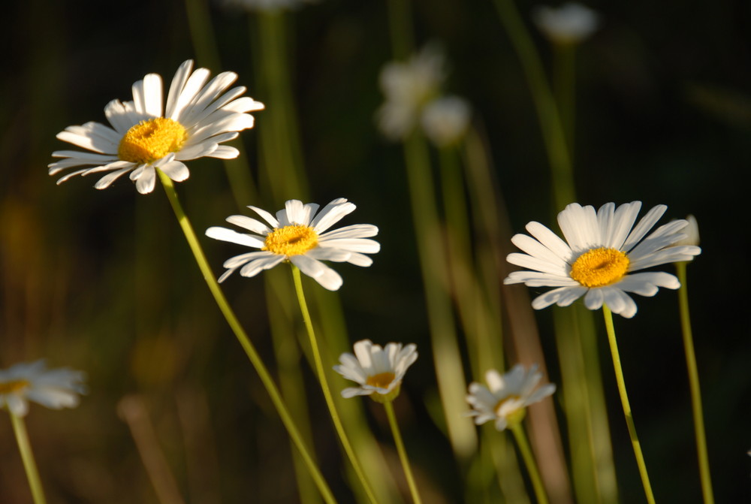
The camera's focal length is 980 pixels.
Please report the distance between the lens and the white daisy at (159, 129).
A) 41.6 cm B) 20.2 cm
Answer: B
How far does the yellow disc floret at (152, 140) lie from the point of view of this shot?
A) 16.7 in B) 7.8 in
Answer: B
